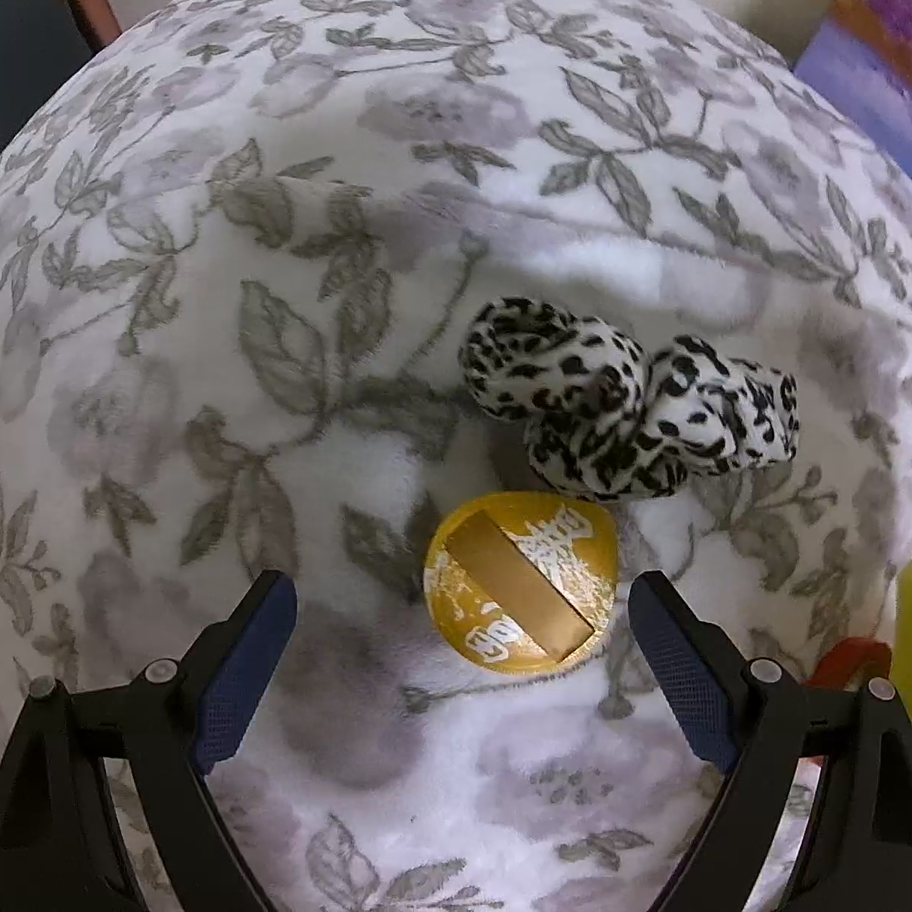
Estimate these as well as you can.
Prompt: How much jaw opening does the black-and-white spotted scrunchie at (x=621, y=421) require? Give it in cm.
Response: 3.5 centimetres.

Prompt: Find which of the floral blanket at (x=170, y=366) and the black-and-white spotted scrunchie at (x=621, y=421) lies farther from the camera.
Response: The floral blanket.

